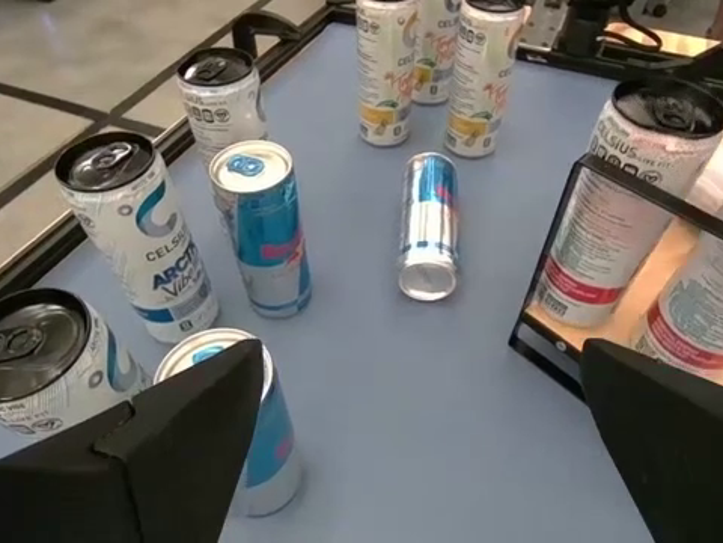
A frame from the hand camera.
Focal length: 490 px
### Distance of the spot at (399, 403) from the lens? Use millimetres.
345 mm

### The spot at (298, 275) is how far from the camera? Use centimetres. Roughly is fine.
37 cm

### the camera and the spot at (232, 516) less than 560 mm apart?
Yep

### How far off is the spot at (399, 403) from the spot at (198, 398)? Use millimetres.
283 mm

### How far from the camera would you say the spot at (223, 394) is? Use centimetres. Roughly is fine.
9 cm

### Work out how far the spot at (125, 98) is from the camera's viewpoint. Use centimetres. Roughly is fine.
218 cm

